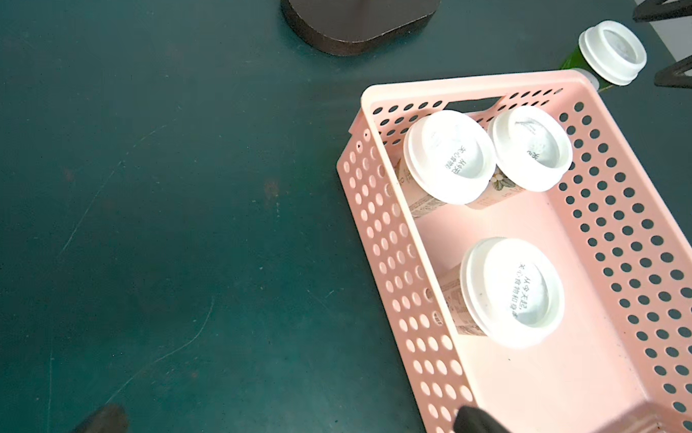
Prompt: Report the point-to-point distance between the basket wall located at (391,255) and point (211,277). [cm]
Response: The straight-line distance between the basket wall located at (391,255) and point (211,277) is 13.8 centimetres.

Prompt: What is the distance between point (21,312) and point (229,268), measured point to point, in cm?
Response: The direct distance between point (21,312) and point (229,268) works out to 14.0 centimetres.

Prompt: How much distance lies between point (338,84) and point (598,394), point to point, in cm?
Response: Point (338,84) and point (598,394) sit about 36.5 centimetres from each other.

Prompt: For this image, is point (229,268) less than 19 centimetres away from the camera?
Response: no

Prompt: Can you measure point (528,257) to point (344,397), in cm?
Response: Straight-line distance, point (528,257) to point (344,397): 16.4 centimetres.

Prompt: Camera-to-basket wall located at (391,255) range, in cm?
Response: The distance between the lens and the basket wall located at (391,255) is 26.7 centimetres.

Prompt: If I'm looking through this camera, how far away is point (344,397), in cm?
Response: The depth of point (344,397) is 25.5 centimetres.

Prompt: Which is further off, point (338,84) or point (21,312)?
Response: Of point (338,84) and point (21,312), the one sitting further away is point (338,84).

